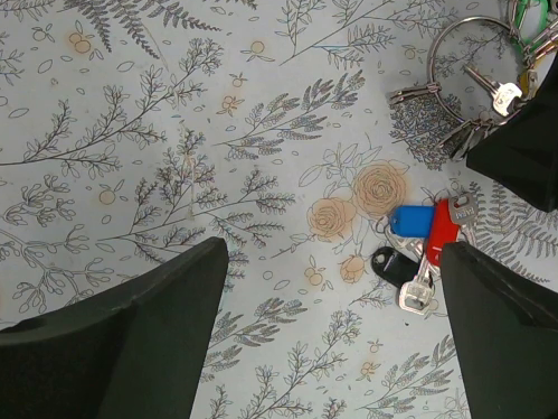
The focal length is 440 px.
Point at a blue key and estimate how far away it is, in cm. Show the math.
Location: (410, 222)
Edge pixels: (390, 222), (432, 222)
Apparent span = 432 - 390 = 42 px
Real span ~ 3.0 cm
Distance from the camera = focal length * real span / apparent span = 440 * 3.0 / 42 = 31.4 cm
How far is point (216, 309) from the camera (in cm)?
13.8
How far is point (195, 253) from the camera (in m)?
0.123
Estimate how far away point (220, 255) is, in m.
0.142
